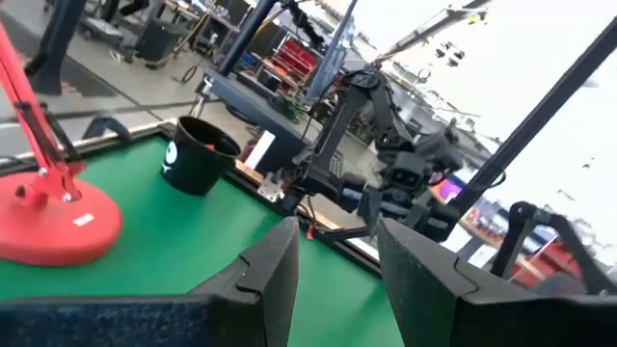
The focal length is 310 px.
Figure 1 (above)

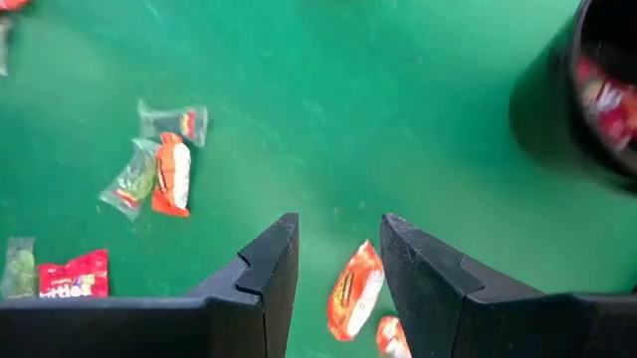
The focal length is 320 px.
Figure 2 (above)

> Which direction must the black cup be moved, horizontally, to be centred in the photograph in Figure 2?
Left
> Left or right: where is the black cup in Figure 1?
Left
